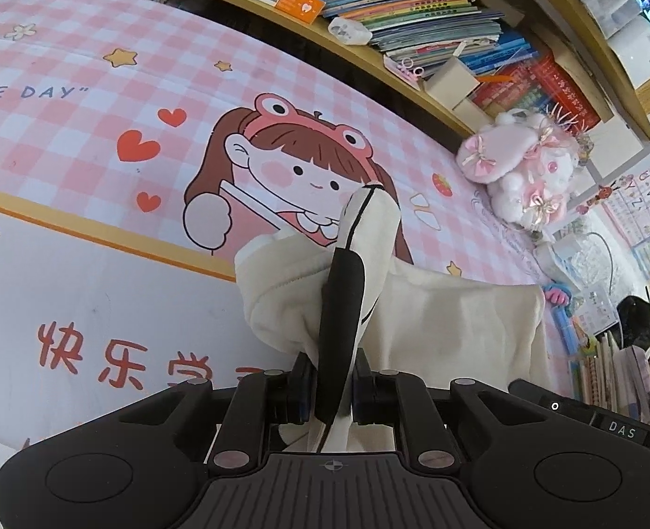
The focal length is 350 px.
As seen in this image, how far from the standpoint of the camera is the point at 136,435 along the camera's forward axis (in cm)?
6.1

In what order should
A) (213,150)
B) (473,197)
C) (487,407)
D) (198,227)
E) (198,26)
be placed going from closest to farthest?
(487,407) → (198,227) → (213,150) → (198,26) → (473,197)

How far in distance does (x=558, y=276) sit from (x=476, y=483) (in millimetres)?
597

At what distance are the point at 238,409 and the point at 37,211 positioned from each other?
7.53 inches

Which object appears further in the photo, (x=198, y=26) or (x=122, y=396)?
(x=198, y=26)

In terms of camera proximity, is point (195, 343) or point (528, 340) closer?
point (195, 343)

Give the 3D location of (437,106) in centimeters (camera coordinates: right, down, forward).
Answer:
(17.3, -24.7, 48.5)

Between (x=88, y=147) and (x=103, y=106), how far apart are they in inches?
1.89

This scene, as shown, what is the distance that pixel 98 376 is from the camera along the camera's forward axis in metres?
0.15

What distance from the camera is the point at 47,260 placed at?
0.508 feet

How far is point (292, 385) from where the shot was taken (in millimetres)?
99

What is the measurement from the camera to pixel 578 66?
1.365 ft

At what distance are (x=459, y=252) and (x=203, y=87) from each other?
0.32m

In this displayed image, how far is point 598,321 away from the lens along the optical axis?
0.48 m

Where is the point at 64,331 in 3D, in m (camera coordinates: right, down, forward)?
(-0.139, 0.034, 0.146)

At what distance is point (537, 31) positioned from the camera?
44.6 cm

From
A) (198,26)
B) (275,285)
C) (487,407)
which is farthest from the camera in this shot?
(198,26)

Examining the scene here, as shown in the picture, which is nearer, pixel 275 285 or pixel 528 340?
pixel 275 285

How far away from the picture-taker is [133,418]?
0.227 feet

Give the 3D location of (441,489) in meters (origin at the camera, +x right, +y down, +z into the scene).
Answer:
(0.020, 0.039, 0.049)

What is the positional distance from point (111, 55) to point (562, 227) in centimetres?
73.4

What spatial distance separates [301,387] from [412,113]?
52.0cm

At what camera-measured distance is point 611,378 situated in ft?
1.26
